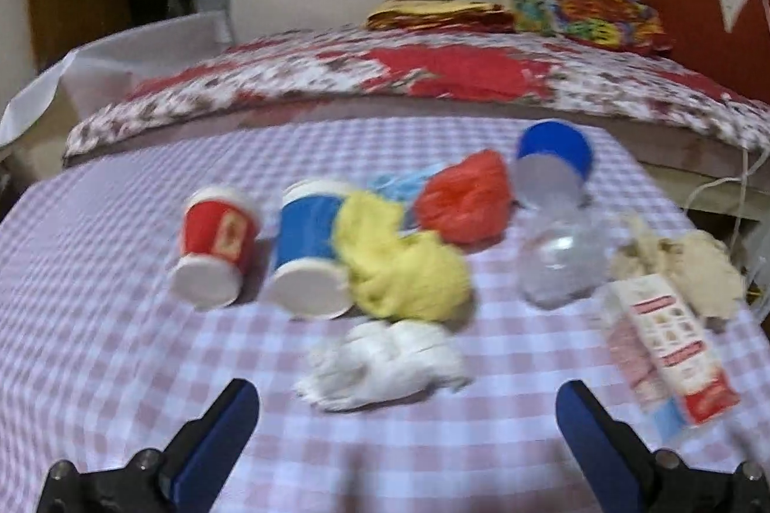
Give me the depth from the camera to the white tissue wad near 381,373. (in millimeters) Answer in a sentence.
From where the picture was taken, the white tissue wad near 381,373 is about 175 millimeters away.
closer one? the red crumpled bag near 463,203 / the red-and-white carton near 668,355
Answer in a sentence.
The nearer to the camera, of the red crumpled bag near 463,203 and the red-and-white carton near 668,355, is the red-and-white carton.
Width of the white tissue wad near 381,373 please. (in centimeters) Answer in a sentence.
The width of the white tissue wad near 381,373 is 4.5 centimeters.
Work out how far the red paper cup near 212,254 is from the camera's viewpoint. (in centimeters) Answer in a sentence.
In camera coordinates, the red paper cup near 212,254 has a depth of 22.7 centimeters.
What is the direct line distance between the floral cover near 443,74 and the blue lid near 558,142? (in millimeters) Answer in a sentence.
The distance of the floral cover near 443,74 from the blue lid near 558,142 is about 335 millimeters.
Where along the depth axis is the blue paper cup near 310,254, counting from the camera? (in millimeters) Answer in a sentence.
The z-distance from the camera to the blue paper cup near 310,254 is 210 millimeters.
